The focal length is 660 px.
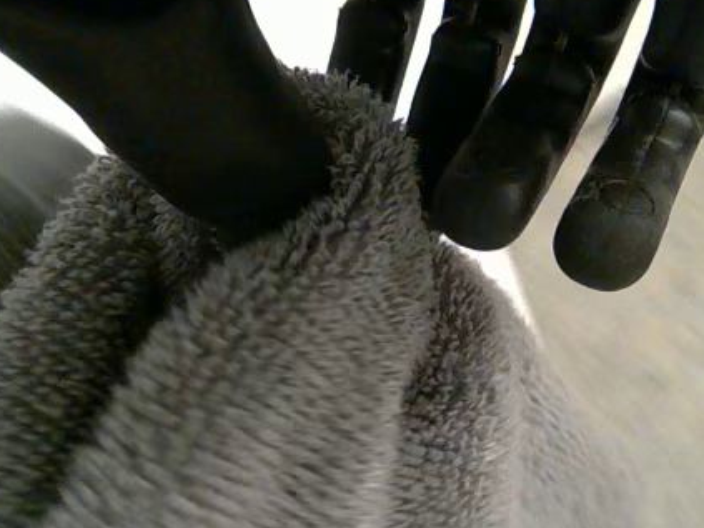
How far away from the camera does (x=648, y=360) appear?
652 mm

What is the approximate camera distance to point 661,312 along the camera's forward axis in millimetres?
667

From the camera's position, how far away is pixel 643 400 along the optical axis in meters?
0.635

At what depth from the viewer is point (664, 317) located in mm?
661

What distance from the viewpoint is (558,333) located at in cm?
73.0

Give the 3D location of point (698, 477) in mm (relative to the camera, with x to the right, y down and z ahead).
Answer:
(317, 195, 571)

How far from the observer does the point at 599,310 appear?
0.712 meters

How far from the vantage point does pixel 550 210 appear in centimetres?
81.8

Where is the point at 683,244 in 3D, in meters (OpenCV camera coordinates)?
(0.359, -0.022, 0.687)

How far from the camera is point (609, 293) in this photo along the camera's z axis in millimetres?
714

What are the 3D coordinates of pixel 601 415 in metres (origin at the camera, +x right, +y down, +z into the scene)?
(0.257, 0.156, 0.653)

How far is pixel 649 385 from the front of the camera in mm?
639
